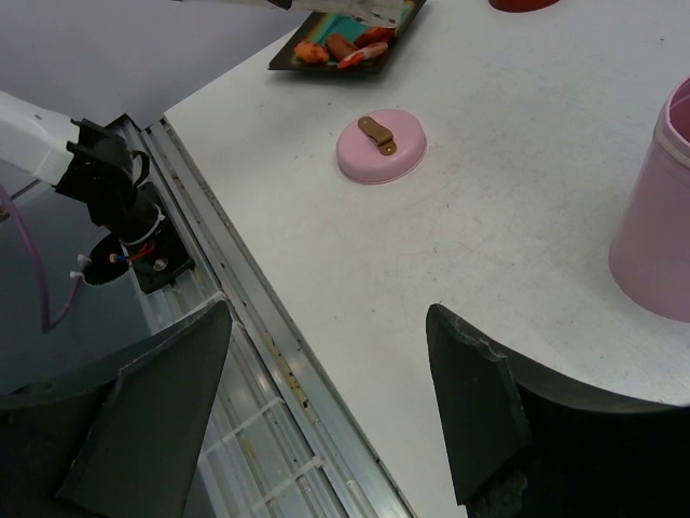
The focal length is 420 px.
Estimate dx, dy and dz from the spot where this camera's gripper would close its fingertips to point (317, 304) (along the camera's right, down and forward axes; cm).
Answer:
(-2.2, 2.3, 27.8)

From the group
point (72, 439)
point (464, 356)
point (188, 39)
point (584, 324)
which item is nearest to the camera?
point (72, 439)

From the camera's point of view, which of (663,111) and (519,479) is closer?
(519,479)

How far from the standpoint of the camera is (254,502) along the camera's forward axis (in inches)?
13.55

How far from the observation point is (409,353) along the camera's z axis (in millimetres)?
371

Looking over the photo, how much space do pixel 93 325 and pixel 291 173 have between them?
1.007 ft

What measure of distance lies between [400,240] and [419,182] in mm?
79

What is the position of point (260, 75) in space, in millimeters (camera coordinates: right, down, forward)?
(-144, -321, 710)

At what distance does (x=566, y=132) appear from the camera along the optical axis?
1.483 feet

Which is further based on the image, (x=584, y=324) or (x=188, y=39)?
(x=188, y=39)

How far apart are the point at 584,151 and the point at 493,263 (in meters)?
0.163

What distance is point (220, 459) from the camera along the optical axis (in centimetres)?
37.2

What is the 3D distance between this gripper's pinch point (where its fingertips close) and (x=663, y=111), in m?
0.239

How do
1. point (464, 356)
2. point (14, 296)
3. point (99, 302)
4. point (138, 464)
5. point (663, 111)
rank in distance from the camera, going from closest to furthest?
point (138, 464) → point (464, 356) → point (663, 111) → point (99, 302) → point (14, 296)

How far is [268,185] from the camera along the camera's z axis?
0.549 meters

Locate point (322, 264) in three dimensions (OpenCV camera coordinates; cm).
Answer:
(-2.4, 0.0, 45.3)

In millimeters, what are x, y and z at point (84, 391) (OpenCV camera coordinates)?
(-45, 22, 72)

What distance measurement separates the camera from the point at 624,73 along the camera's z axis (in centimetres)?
47.4

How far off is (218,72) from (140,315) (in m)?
0.521

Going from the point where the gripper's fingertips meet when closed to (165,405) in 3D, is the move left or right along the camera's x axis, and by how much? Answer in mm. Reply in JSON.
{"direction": "left", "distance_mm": 35}

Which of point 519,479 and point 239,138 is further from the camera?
point 239,138

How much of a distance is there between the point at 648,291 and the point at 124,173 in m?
0.512

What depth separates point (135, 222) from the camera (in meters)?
0.509

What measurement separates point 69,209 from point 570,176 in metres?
0.702

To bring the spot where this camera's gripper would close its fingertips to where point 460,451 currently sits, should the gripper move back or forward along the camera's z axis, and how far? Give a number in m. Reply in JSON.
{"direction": "back", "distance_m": 0.043}

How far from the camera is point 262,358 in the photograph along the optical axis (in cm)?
41.8

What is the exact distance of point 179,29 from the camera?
0.718 meters
